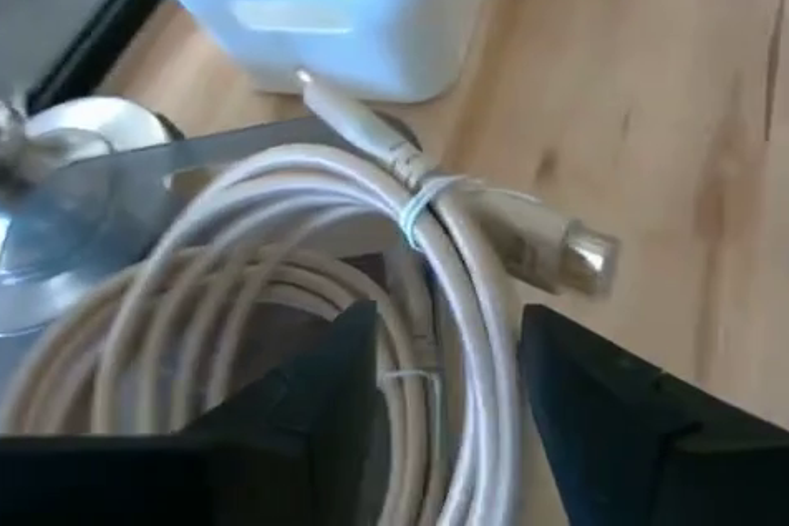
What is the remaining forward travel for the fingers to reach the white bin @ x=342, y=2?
Looks like 13.3cm.
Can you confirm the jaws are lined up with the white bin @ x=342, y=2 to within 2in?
no
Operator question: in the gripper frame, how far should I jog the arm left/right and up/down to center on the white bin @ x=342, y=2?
The gripper should go 3.4cm to the left and 6.8cm up.
